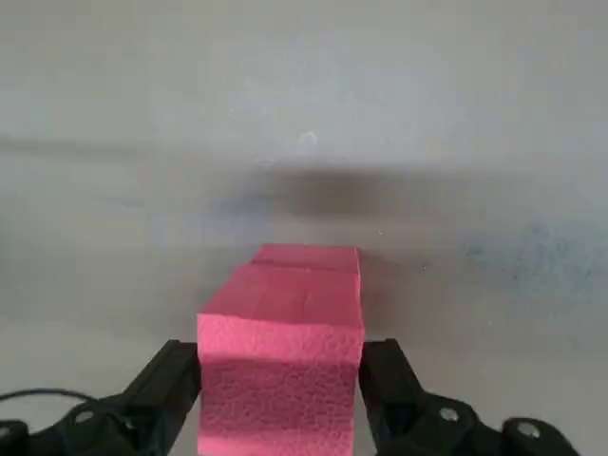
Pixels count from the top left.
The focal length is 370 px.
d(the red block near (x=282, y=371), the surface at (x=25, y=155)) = 0.241 m
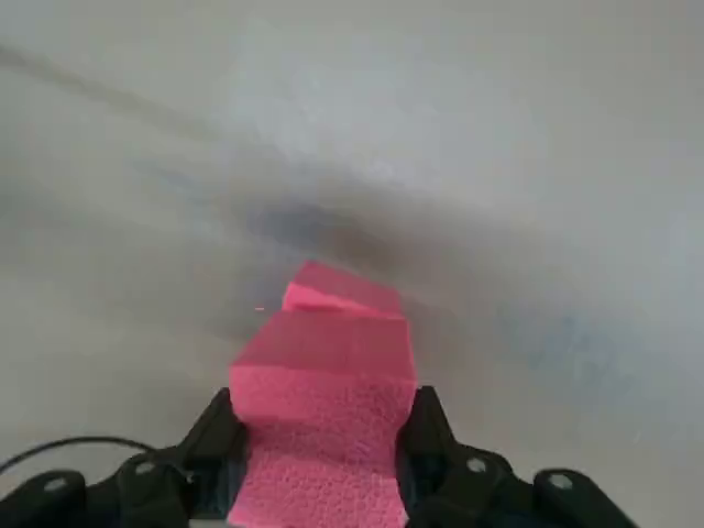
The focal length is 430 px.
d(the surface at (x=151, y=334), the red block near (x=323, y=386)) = 0.207 m
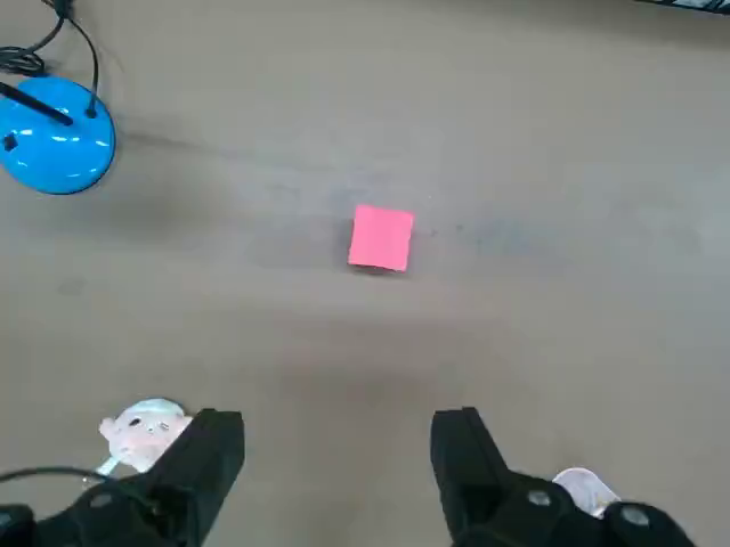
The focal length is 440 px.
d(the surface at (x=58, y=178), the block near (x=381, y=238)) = 0.409 m
